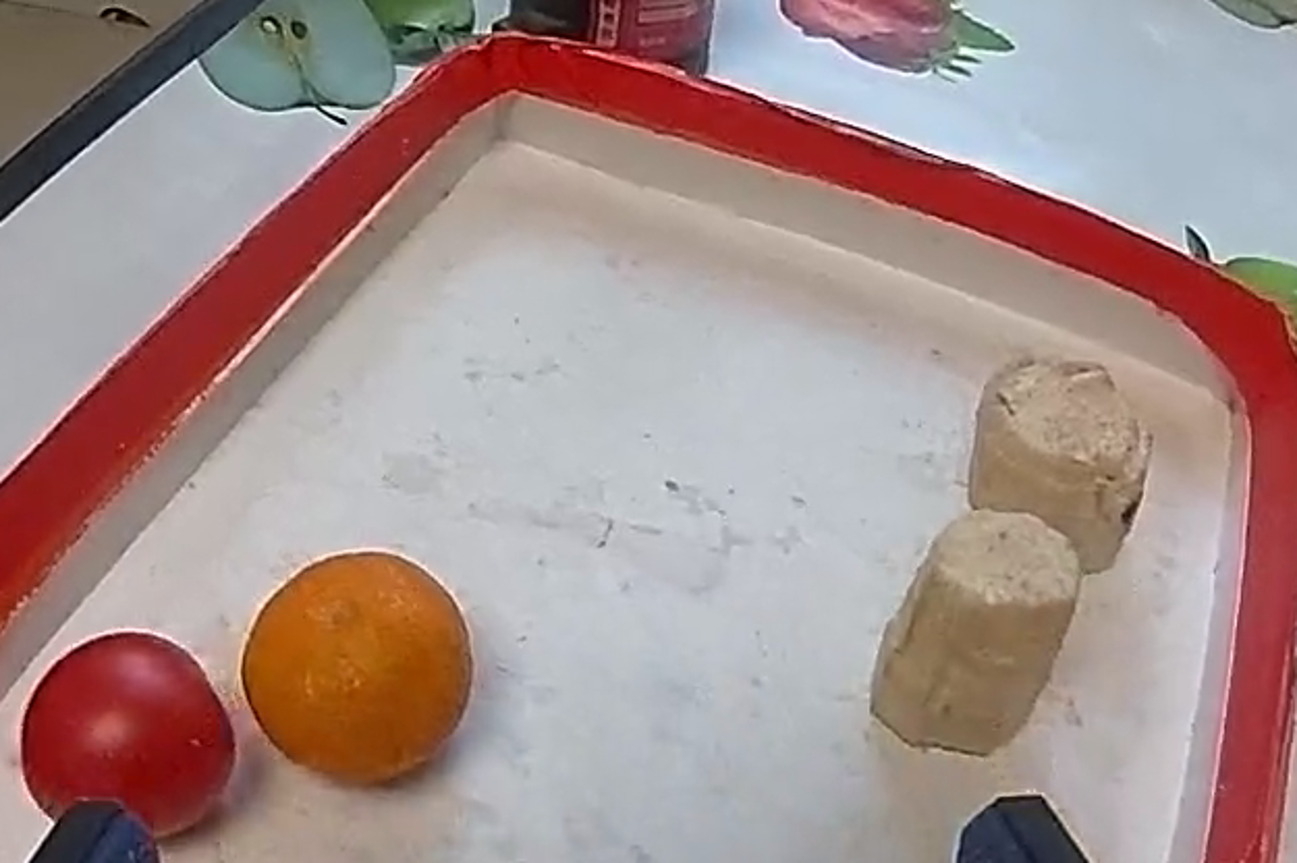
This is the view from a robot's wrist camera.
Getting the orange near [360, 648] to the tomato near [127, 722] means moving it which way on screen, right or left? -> left
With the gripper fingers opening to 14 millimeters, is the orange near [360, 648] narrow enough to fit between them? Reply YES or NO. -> NO
